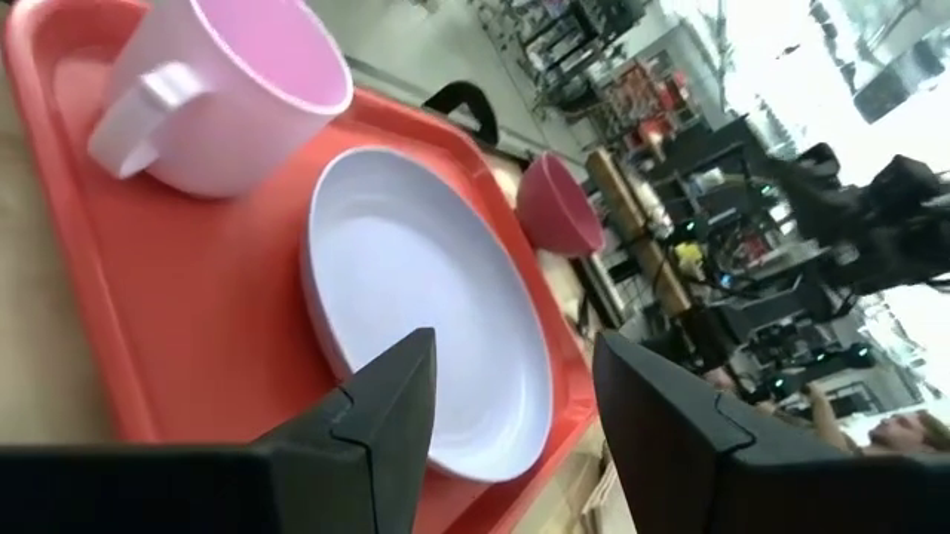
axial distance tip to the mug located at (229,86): 0.114 m
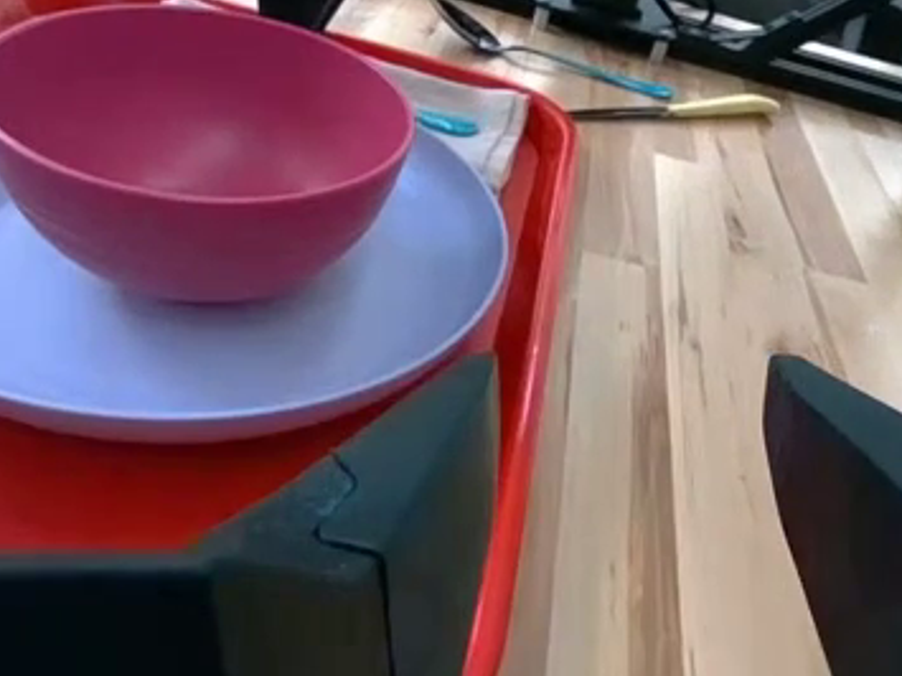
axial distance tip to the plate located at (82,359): 0.160 m
